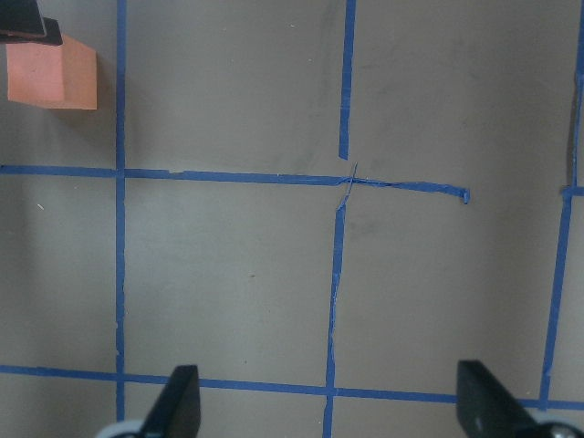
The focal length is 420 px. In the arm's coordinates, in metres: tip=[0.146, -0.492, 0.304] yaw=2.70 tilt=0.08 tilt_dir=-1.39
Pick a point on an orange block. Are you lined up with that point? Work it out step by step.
Orange block: at (49, 77)
Going straight down, the gripper lands at: (320, 260)
Gap right in the image: about -0.253 m
Gap up in the image: about 0.191 m
Image right, in the arm's axes = (cos(yaw), sin(yaw)) = (cos(2.70), sin(2.70)) = (-0.904, 0.427)
Image up, in the arm's axes = (-sin(yaw), cos(yaw)) = (-0.427, -0.904)
Move = gap right * image right + gap up * image up = -0.253 * (-0.904, 0.427) + 0.191 * (-0.427, -0.904) = (0.147, -0.281) m
Target = tip + move = (0.146, -0.492) + (0.147, -0.281) = (0.293, -0.773) m
Length of the move = sqrt(0.147^2 + (-0.281)^2) = 0.317 m
Lined up (within 0.02 m)? 0.317 >= 0.02, so no
